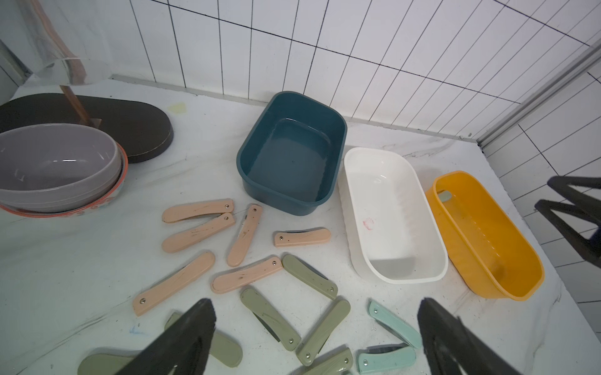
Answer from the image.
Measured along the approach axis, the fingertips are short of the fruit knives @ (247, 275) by 15.4 cm.
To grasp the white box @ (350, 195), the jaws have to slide right.
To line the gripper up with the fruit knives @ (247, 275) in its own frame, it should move 9.1 cm to the left and 15.1 cm down.
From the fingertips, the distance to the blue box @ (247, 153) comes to 30.0 cm.
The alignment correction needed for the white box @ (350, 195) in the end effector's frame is 6.7 cm to the right and 8.4 cm down.
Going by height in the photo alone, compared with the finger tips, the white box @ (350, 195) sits higher.
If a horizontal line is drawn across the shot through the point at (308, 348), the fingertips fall above it.
